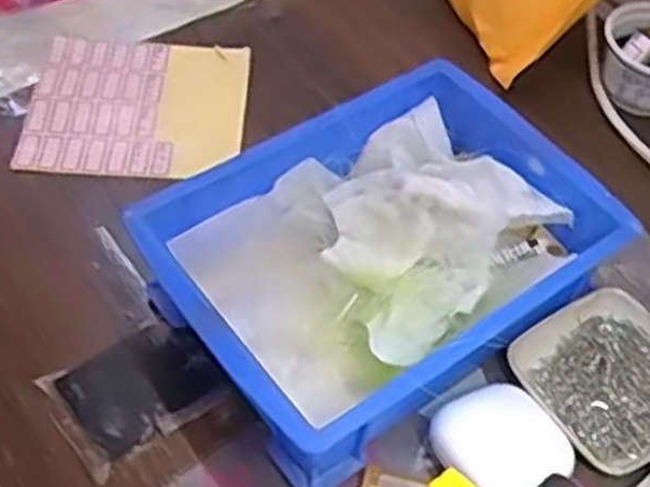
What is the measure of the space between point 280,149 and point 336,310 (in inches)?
4.17

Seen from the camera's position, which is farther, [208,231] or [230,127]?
[230,127]

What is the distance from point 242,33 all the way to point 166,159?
6.02 inches

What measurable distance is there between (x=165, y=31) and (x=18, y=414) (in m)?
0.357

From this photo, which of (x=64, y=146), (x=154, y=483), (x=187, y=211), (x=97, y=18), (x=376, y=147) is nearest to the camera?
(x=154, y=483)

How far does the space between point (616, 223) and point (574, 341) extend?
0.076 m

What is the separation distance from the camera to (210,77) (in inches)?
26.45

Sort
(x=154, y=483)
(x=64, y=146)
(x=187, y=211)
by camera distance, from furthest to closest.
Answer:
(x=64, y=146) → (x=187, y=211) → (x=154, y=483)

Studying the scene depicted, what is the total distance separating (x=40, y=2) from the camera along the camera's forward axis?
74.6 cm

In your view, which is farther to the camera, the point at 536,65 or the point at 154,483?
the point at 536,65

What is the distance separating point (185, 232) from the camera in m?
0.518

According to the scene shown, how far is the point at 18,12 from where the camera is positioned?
743 mm

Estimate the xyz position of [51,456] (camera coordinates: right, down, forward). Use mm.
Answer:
(-148, 116, 471)

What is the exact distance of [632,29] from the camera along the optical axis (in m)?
0.656

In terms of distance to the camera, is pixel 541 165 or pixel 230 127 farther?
pixel 230 127

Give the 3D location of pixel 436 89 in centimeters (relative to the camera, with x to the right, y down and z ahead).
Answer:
(7.6, -10.4, 57.9)

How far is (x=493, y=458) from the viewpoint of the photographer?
45.6cm

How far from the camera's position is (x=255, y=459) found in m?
0.481

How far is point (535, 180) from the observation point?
53.7 centimetres

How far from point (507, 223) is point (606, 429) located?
0.133 m

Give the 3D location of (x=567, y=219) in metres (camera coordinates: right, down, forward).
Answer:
(0.149, -0.014, 0.519)

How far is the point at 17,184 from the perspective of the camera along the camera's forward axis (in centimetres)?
60.7

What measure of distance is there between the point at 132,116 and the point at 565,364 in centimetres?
36.4
